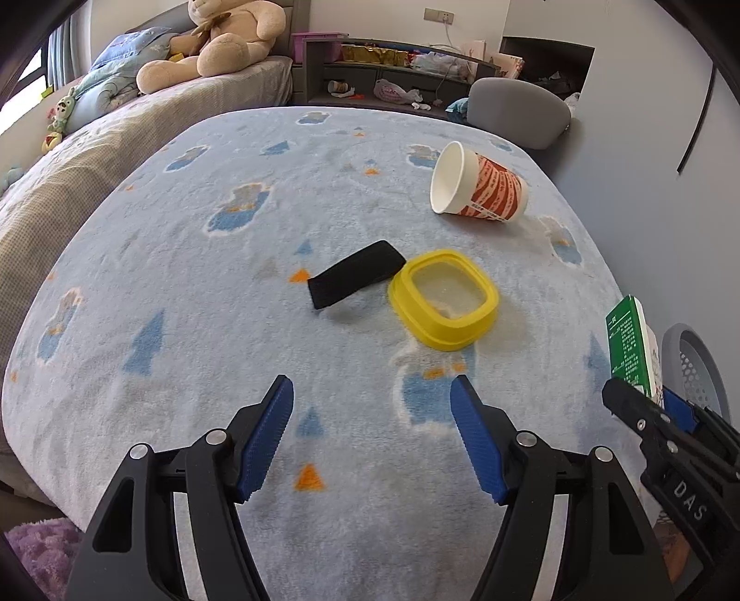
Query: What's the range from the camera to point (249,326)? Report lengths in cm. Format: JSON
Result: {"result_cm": 16.6}
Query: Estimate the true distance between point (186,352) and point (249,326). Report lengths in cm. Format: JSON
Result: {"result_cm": 4.6}
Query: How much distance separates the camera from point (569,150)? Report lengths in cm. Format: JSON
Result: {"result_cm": 64.7}
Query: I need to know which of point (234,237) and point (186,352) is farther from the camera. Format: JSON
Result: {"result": "point (234,237)"}
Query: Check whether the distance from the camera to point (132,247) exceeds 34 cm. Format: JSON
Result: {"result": false}
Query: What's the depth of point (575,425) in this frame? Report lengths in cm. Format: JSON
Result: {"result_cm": 14.5}
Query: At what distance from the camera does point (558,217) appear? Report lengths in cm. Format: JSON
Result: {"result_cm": 29.2}
